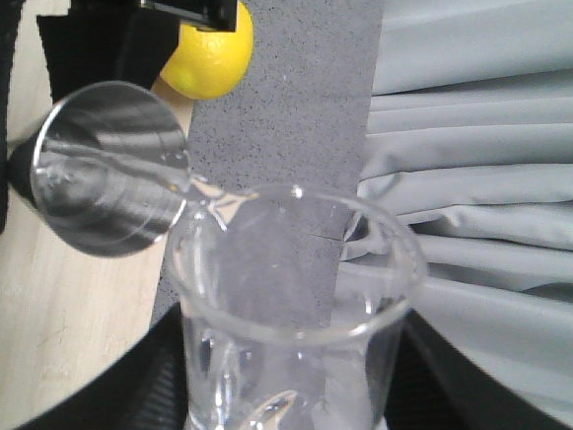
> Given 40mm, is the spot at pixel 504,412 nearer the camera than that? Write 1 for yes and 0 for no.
0
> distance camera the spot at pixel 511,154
53.7cm
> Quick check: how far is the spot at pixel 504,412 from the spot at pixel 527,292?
50.3cm
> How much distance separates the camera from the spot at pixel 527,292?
51.8cm
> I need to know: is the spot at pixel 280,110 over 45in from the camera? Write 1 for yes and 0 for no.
0
